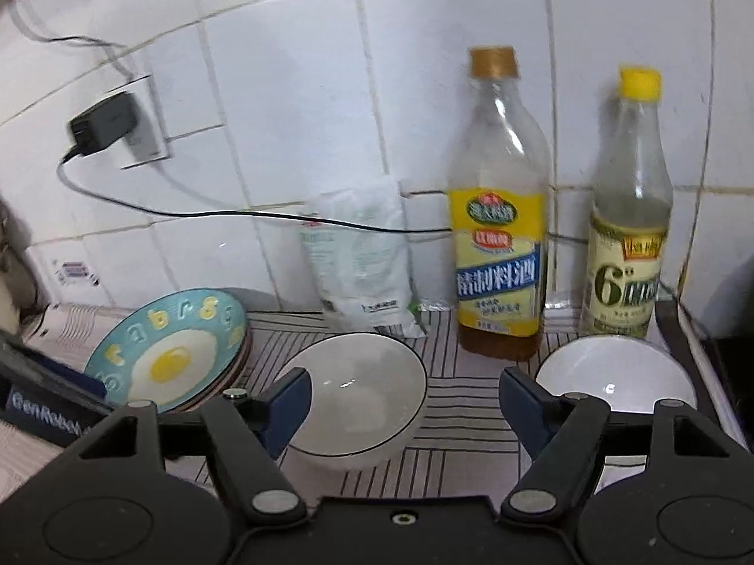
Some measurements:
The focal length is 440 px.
1. Is the oil bottle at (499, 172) less wide than 0.047 metres? Write 1 for yes and 0 for no.
0
2. For the oil bottle to end up horizontally centred in the image, which way sideways does it need to move?
Left
3. To reach the oil bottle, does the smaller white bowl at (369, 380) need to go left or right, judging by the image?
Right
